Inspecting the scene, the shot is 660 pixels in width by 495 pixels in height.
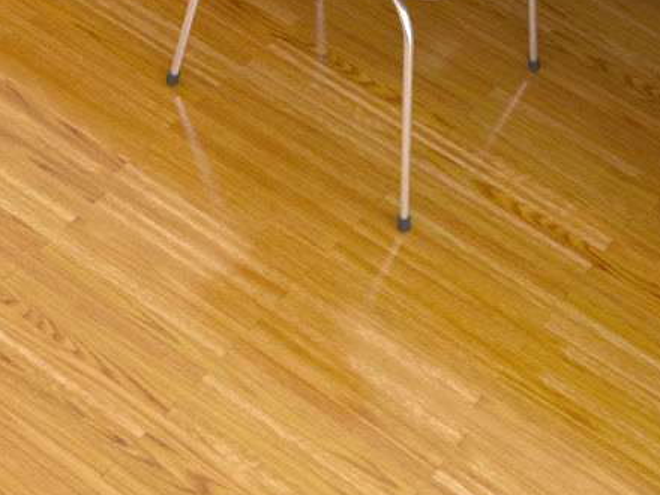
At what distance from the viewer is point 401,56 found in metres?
2.01

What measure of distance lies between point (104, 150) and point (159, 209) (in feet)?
0.41

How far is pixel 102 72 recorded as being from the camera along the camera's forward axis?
77.3 inches

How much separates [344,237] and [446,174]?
18cm

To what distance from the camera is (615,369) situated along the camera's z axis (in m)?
1.76

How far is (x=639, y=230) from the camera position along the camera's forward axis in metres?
1.87

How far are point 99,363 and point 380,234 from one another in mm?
409

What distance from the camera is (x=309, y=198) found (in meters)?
1.87

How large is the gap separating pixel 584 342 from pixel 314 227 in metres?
0.40

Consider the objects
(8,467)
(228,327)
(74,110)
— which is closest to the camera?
(8,467)

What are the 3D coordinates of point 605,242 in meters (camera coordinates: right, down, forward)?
(0.39, -0.01, 1.86)

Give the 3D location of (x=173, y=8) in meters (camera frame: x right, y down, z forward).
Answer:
(-0.24, -0.36, 2.03)

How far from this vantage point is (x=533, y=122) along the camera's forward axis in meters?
1.96

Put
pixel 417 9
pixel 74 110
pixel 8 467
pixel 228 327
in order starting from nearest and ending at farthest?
pixel 8 467 → pixel 228 327 → pixel 74 110 → pixel 417 9

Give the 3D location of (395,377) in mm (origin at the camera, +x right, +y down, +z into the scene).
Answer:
(85, 166, 1737)

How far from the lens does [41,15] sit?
6.60 ft

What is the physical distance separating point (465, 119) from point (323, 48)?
0.25 metres

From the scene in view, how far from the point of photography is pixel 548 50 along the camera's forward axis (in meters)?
2.03

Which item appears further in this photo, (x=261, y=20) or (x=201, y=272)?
(x=261, y=20)

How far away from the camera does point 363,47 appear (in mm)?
2015

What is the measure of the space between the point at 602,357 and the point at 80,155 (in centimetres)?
77

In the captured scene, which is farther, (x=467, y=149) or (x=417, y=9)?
(x=417, y=9)

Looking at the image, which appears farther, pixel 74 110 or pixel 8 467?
pixel 74 110
